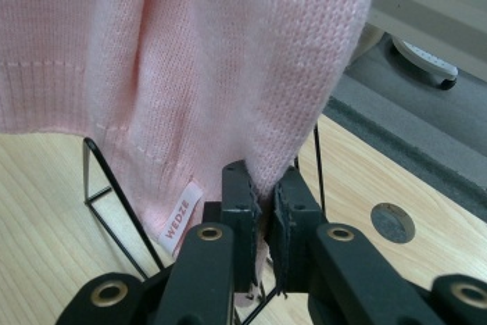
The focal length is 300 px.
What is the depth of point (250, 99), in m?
0.092
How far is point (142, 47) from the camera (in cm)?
14.2
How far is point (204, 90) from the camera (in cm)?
13.1
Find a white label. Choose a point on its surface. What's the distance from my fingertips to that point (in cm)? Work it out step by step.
Where the fingertips would meet: at (256, 184), depth ≈ 11.2 cm
White label: at (179, 214), depth ≈ 16.9 cm
Forward = object depth - fingertip depth = 16.9 - 11.2 = 5.7 cm
Right of the fingertips ≈ -3.8 cm
Down from the fingertips ≈ 2.1 cm
Total distance = √(forward² + right² + down²) = √(5.7² + (-3.8)² + 2.1²) = 7.2 cm
